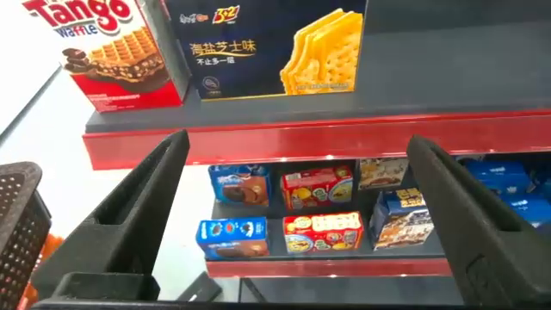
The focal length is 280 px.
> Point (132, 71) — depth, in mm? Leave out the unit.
257
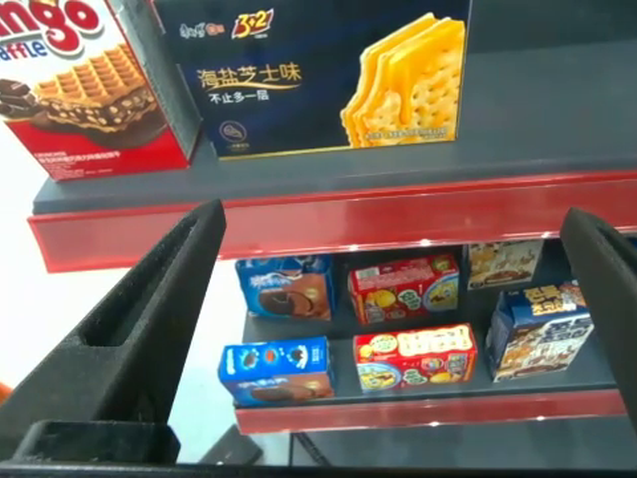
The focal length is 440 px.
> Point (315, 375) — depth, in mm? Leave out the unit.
517
